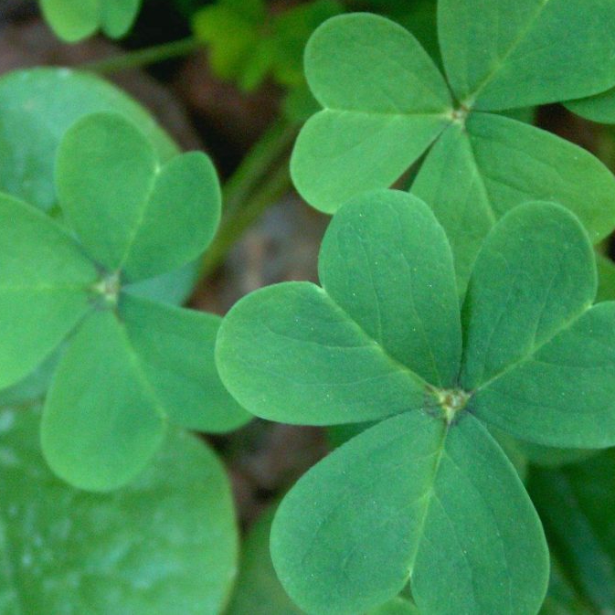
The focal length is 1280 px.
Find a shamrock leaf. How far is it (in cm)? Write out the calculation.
Pixel: (440, 401)
Edge pixels: (280, 577), (587, 236)
Span in the image = sqrt((587 - 280)^2 + (577 - 236)^2) = 459 px
Actual span: about 3.5 cm
Depth = focal length * actual span / span in the image = 1280 * 3.5 / 459 = 9.8 cm
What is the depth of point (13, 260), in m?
0.12
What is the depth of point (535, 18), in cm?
10.6
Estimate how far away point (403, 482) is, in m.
0.10
